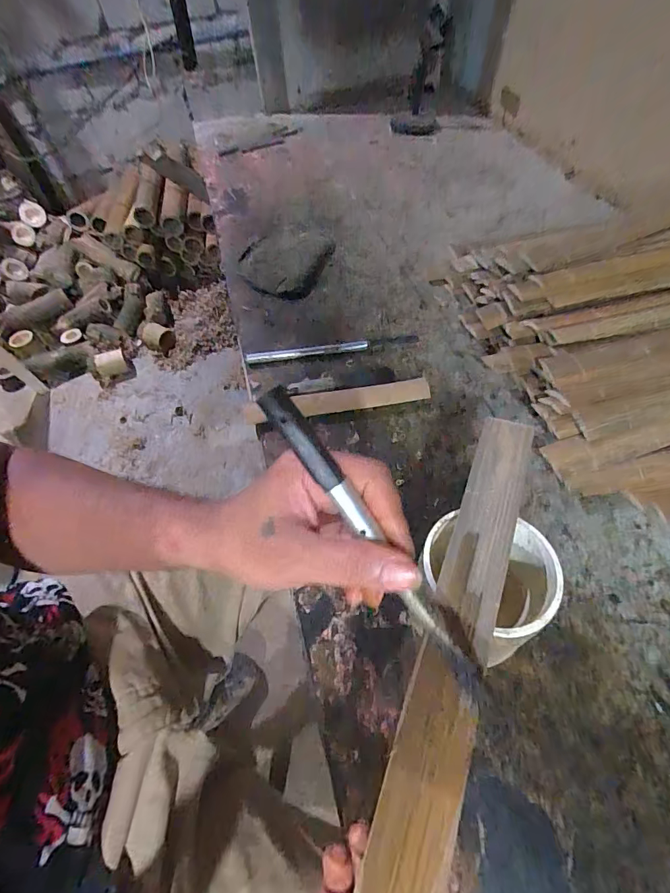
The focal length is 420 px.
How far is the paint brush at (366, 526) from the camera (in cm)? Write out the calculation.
Opposite edges: (268, 390), (479, 679)
True span across the view ≈ 18.2 cm
Apparent span = √((479 - 268)² + (679 - 390)²) = 358 px
Distance from the camera = focal length × true span / apparent span = 420 × 18.2 / 358 = 21.4 cm
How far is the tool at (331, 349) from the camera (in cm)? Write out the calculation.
Opposite edges: (244, 361), (419, 339)
True span across the view ≈ 25.0 cm
Apparent span = √((419 - 244)² + (361 - 339)²) = 176 px
Distance from the camera = focal length × true span / apparent span = 420 × 25.0 / 176 = 59.7 cm
